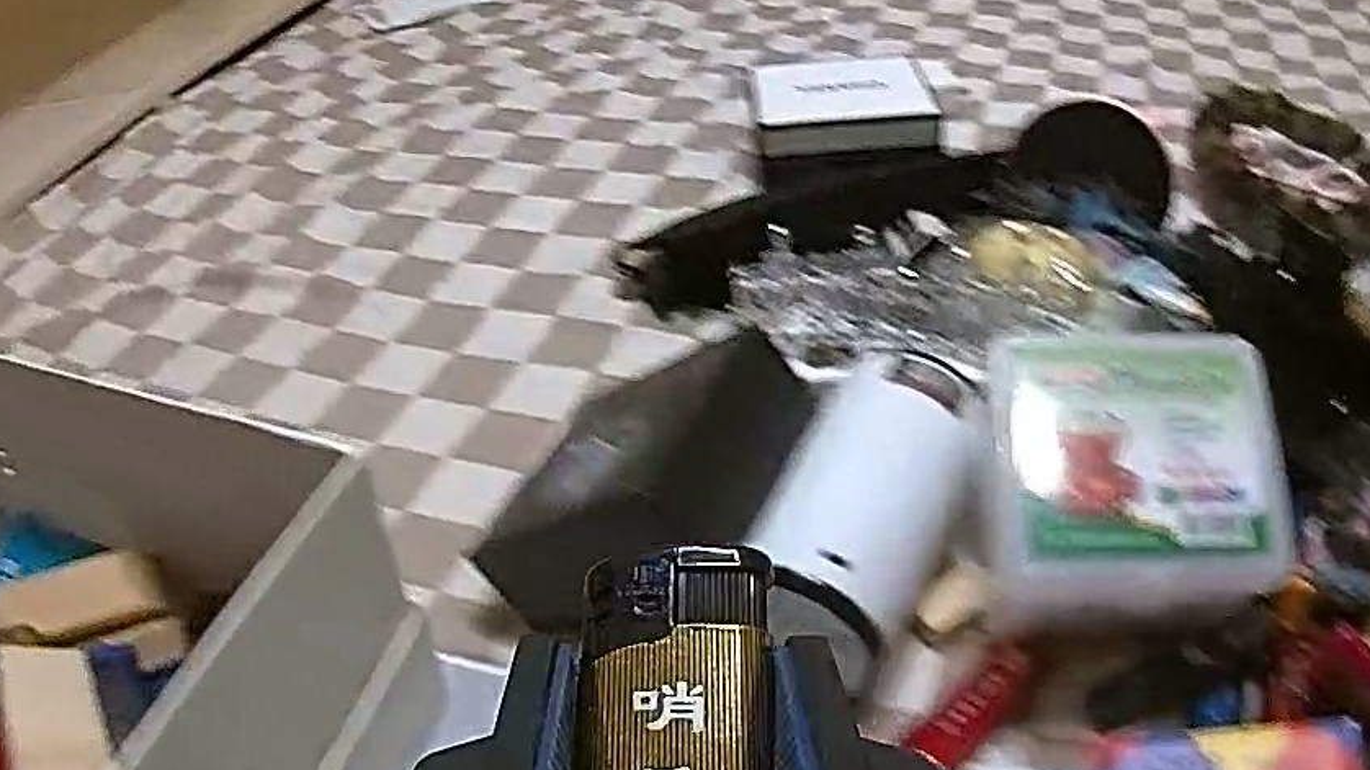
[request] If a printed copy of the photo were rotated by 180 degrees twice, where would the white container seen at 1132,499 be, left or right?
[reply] Right
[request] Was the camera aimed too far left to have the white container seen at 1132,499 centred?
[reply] Yes
